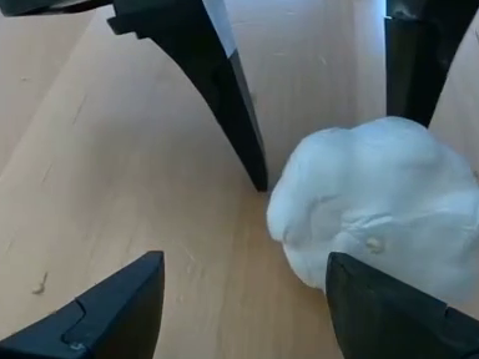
**Is the bulb seen at (x=382, y=206) left or right of the gripper, and by how much in m? Number only. Use signs: + is left.**
-0.037

**How far back from the lens is the bulb seen at (x=382, y=206) in m? Number only.**
0.103

**As seen by the hand camera, should the hand move up or down to line up on the bulb seen at (x=382, y=206)?**
up

